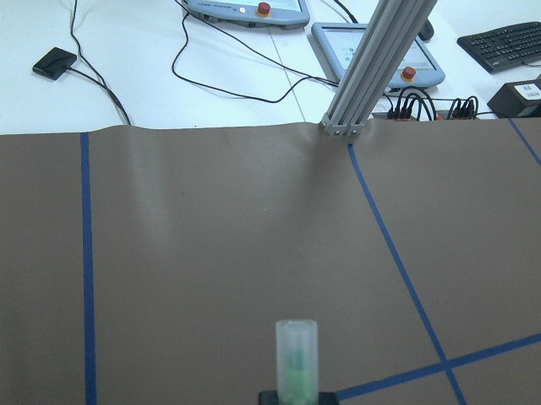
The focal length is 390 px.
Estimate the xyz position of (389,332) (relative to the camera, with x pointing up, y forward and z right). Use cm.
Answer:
(-16.1, 49.3, 14.9)

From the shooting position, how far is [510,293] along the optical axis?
1.867 feet

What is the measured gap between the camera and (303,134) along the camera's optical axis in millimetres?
642

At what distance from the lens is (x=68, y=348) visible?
40.2 centimetres

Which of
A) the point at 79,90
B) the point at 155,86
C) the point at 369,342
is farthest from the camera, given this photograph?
the point at 155,86

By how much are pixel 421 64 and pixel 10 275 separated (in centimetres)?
95.9

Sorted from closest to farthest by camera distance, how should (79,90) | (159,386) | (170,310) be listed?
1. (159,386)
2. (170,310)
3. (79,90)

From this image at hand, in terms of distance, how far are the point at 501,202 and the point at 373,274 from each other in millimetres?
304

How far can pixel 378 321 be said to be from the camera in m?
0.497

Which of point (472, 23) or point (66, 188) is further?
point (472, 23)

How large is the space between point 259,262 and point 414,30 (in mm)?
364

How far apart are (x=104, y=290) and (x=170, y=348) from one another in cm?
9.9

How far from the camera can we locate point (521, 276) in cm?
59.0

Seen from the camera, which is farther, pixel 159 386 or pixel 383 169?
pixel 383 169

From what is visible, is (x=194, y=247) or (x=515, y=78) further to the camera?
(x=515, y=78)

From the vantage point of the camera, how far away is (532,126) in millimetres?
812

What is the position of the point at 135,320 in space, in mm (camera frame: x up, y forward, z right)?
(-128, 432, -149)

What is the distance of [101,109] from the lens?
2.348ft

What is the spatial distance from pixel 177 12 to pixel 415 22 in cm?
62.3

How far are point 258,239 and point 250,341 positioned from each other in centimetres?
13.2

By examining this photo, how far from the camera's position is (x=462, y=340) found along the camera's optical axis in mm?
510

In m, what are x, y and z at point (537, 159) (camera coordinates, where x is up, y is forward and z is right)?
(0.086, 0.755, 0.515)

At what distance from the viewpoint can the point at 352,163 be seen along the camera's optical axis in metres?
0.635
